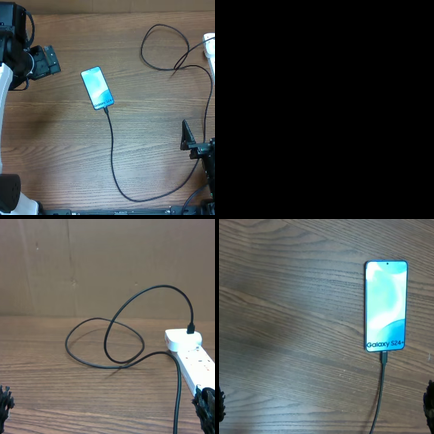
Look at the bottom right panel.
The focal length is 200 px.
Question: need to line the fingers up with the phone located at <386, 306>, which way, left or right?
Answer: right

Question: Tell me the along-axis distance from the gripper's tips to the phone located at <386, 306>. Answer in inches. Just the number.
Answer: 10.0

